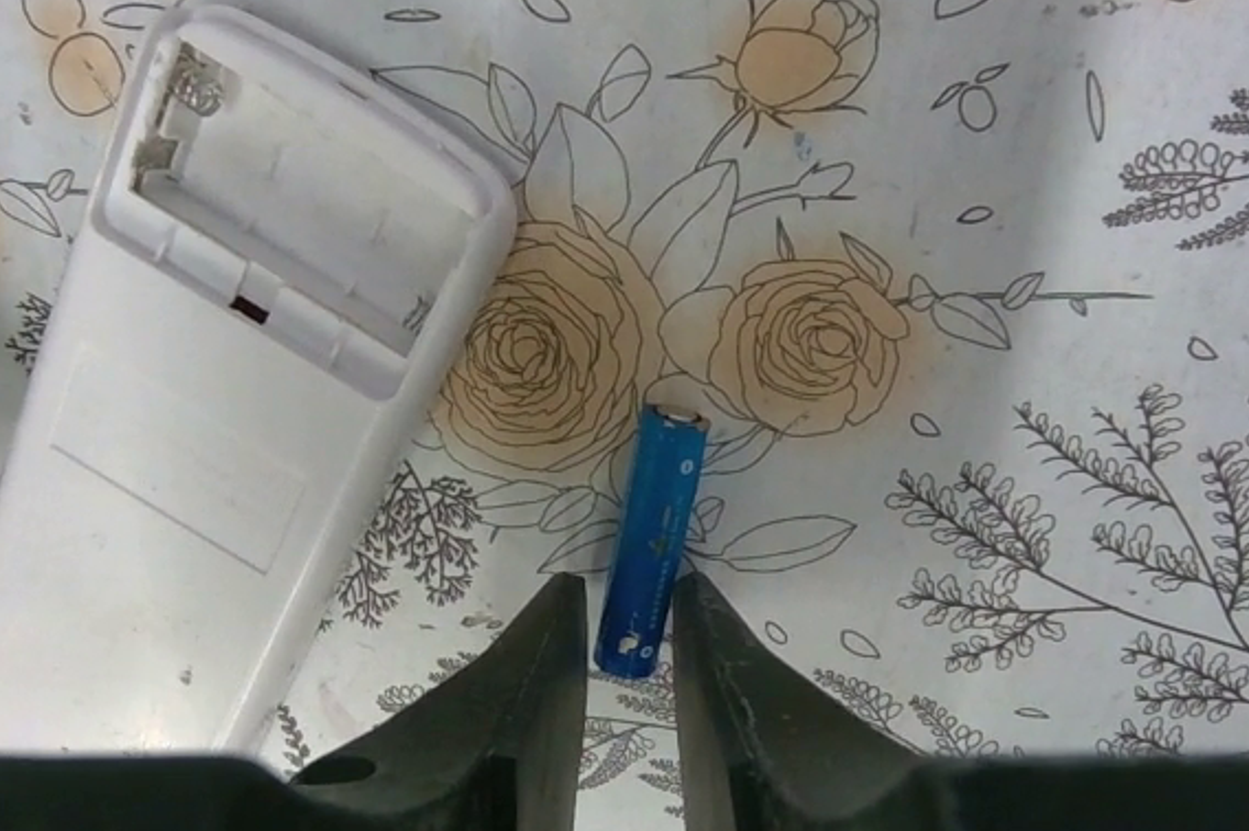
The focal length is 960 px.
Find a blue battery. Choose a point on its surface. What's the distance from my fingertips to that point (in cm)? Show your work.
Where the fingertips would meet: pixel (628, 596), depth ≈ 14.9 cm
Blue battery: pixel (673, 429), depth ≈ 13.8 cm
Ahead = object depth − fingertip depth = 13.8 − 14.9 = -1.1 cm
Right of the fingertips ≈ 0.7 cm
Down from the fingertips ≈ -2.5 cm
Straight-line distance = √(ahead² + right² + down²) = √((-1.1)² + 0.7² + (-2.5)²) = 2.8 cm
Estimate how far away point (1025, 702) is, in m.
0.149
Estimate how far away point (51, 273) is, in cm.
15.3
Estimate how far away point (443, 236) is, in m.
0.130
